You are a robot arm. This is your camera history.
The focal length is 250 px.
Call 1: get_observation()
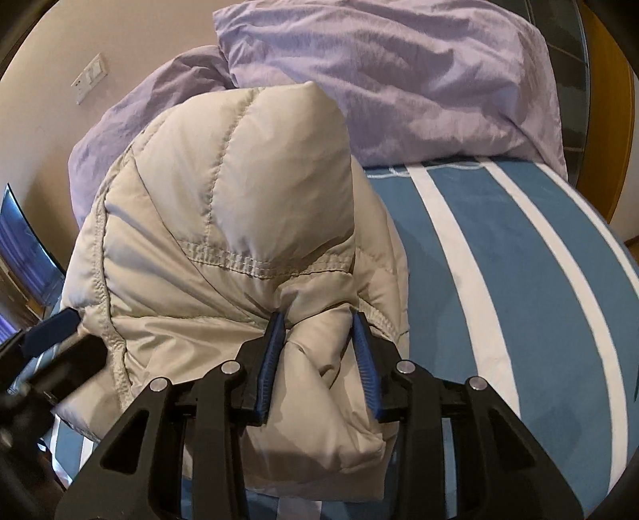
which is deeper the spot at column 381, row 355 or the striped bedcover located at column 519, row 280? The striped bedcover located at column 519, row 280
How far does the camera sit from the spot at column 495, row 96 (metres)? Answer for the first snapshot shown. About 0.247 m
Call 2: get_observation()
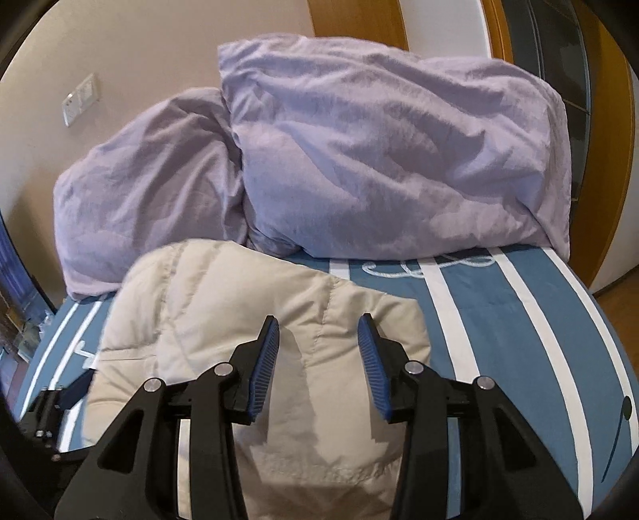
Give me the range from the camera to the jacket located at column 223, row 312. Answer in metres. About 0.119 m
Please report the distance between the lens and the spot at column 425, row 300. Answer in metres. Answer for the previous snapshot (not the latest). About 0.186 m
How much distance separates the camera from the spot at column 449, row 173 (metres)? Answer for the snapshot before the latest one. About 0.307 m
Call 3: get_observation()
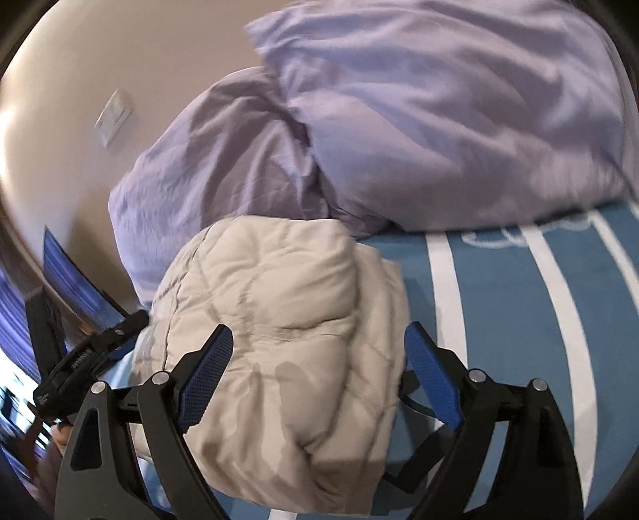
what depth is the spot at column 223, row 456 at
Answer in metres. About 0.098 m
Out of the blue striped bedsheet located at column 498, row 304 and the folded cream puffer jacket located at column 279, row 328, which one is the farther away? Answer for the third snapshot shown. The blue striped bedsheet
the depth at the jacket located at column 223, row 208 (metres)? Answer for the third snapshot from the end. About 0.108 m
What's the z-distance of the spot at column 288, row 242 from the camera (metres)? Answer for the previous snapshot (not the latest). About 0.379 m
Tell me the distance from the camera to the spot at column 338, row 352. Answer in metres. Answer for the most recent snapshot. About 0.137 m
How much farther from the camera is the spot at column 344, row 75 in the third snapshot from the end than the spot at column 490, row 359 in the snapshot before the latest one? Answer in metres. 0.070 m
